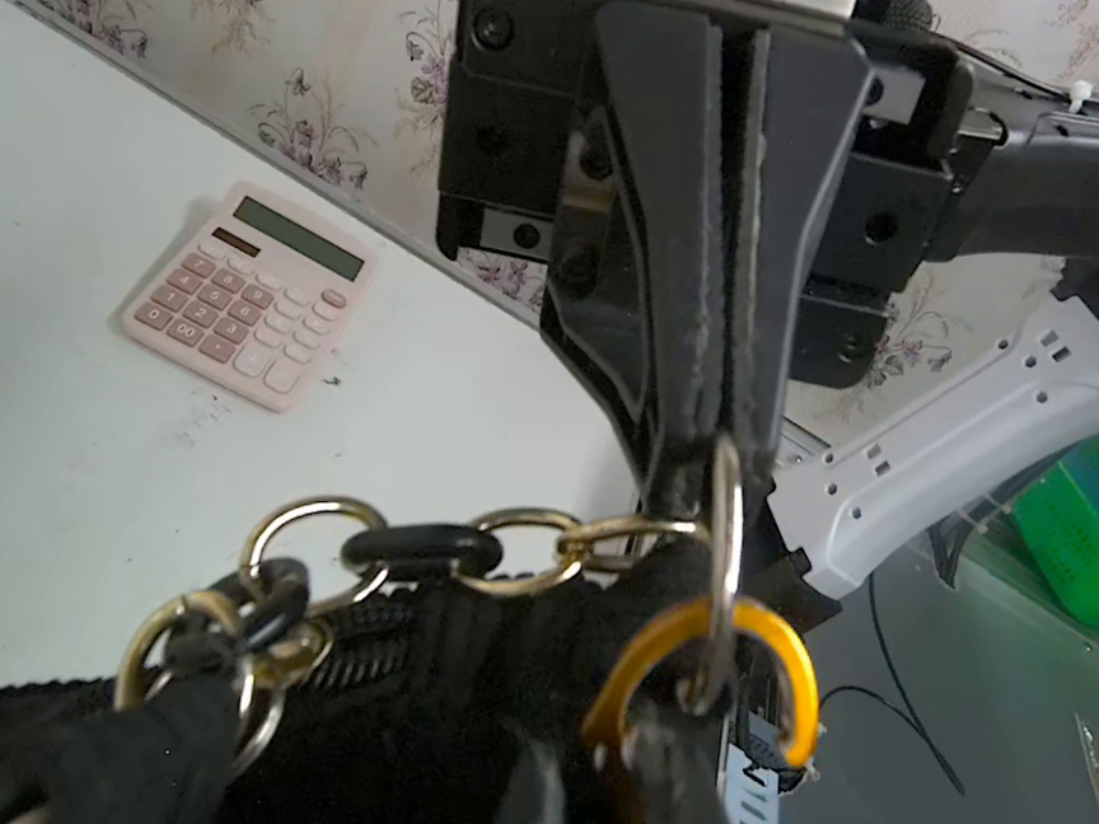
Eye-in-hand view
width of the pink calculator? Answer in centimeters.
=> 12.2
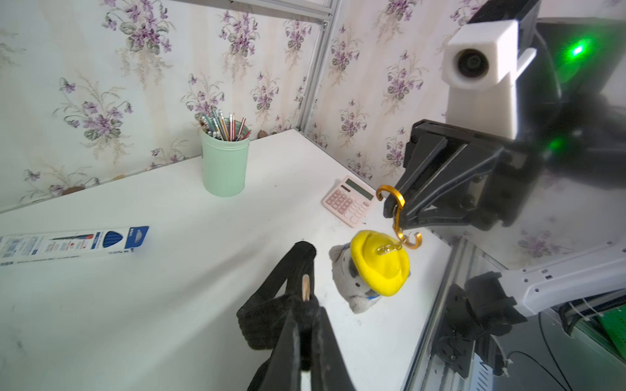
width of the calculator? Answer in centimeters.
=> 11.5
